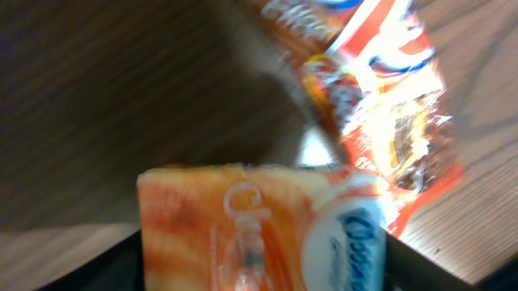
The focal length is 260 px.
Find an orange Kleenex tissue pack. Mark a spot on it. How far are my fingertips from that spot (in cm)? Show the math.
Where the fingertips would meet: pixel (258, 238), depth ~ 9.5 cm
Orange Kleenex tissue pack: pixel (261, 229), depth ~ 6.7 cm
Forward = object depth - fingertip depth = 6.7 - 9.5 = -2.8 cm
Right of the fingertips ~ 0.1 cm
Down from the fingertips ~ -1.2 cm
Straight-line distance = sqrt(forward**2 + right**2 + down**2) = sqrt((-2.8)**2 + 0.1**2 + (-1.2)**2) = 3.0 cm
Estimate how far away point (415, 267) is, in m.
0.064
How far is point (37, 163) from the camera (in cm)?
8.8
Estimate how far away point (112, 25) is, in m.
0.078
